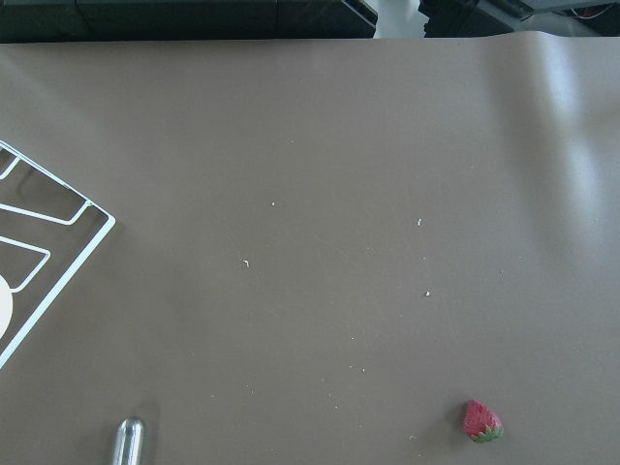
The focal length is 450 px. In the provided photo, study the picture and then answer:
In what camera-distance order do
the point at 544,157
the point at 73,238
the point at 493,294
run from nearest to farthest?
the point at 73,238 → the point at 493,294 → the point at 544,157

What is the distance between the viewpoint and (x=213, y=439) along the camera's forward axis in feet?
1.30

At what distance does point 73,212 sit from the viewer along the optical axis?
0.42 metres

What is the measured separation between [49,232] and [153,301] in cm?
11.6

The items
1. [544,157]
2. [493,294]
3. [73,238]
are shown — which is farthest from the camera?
[544,157]

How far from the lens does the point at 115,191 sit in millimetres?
427

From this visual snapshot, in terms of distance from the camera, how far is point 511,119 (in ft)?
1.58

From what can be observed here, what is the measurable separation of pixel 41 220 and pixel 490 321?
0.44 m

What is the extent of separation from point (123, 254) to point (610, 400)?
490mm

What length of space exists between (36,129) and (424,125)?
384mm

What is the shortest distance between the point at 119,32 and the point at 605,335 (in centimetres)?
57.2

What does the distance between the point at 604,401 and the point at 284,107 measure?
431 millimetres

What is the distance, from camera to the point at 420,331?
0.43m

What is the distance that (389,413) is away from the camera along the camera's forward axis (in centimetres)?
41.6

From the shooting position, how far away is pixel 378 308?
17.00 inches

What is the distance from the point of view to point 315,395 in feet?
1.35

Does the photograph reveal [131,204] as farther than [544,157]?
No

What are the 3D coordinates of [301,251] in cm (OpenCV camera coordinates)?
(-0.8, 1.6, 43.5)

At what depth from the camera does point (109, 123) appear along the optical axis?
1.438 feet

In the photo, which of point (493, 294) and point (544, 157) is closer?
point (493, 294)

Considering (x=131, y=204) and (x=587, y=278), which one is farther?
(x=587, y=278)

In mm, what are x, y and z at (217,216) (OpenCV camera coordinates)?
(-89, -18, 432)

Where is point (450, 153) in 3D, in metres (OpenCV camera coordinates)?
(0.146, -0.085, 0.468)
